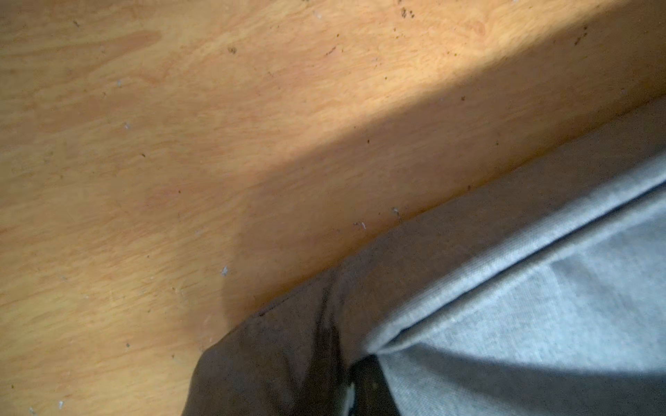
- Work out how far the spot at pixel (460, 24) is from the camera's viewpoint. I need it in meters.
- Roughly 0.135 meters from the viewpoint.
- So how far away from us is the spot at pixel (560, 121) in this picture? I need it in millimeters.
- It's roughly 141 millimeters from the lens.
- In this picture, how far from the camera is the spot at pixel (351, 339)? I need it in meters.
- The spot at pixel (351, 339) sits about 0.084 meters away.
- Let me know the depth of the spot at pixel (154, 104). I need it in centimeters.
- Maybe 13.0 centimeters.
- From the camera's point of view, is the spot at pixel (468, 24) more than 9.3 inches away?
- no
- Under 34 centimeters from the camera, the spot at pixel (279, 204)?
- yes
